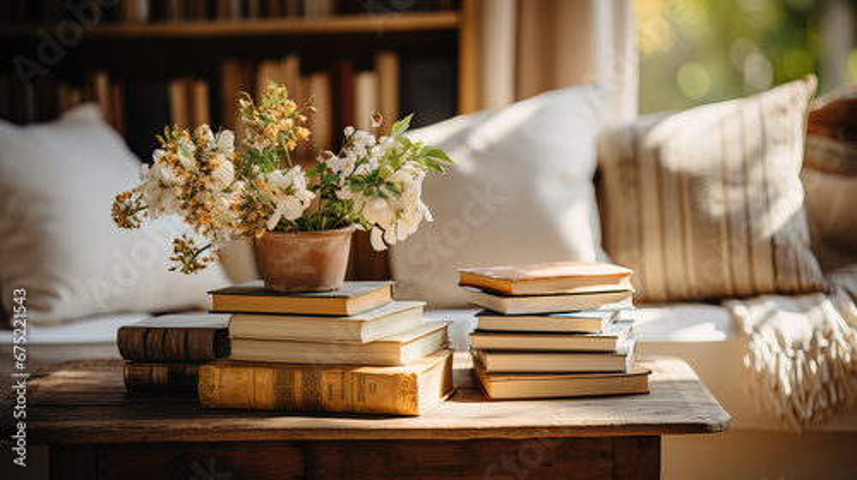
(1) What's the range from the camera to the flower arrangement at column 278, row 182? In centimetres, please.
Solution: 132.9 cm or so.
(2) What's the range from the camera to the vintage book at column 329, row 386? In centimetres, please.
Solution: It's about 134.7 cm away.
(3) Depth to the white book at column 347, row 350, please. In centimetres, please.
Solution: That's 136.7 cm.
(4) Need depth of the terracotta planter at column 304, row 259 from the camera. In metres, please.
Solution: I'd say 1.371 m.
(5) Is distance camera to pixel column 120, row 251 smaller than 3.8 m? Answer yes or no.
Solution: yes
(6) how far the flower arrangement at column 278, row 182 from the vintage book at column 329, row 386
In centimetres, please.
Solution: I get 21.9 cm.
